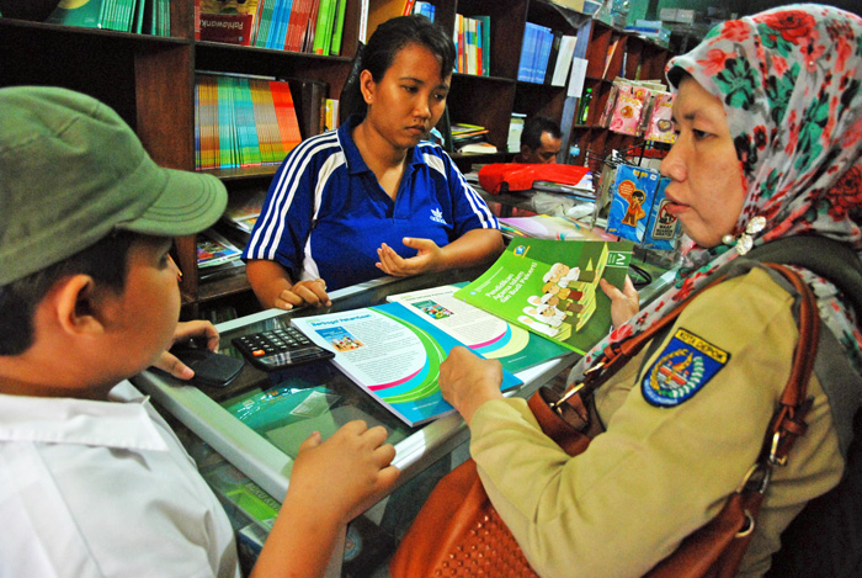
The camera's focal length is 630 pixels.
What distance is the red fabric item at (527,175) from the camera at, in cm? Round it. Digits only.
179
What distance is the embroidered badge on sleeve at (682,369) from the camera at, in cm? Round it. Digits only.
55
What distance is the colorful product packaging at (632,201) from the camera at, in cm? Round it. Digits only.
126
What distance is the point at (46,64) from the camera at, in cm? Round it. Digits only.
139
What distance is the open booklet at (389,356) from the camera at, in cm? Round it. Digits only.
79
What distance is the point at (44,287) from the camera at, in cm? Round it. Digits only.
49
